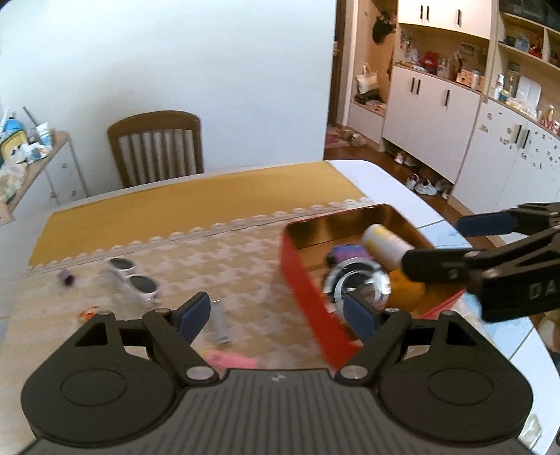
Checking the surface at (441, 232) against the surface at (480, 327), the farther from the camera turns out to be the surface at (441, 232).
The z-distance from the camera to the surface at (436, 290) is 29 cm.
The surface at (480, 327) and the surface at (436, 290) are 10 cm apart.
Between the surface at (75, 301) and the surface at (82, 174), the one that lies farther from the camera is the surface at (82, 174).
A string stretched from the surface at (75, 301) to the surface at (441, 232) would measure 62 cm.
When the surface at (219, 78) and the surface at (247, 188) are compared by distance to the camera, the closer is the surface at (247, 188).
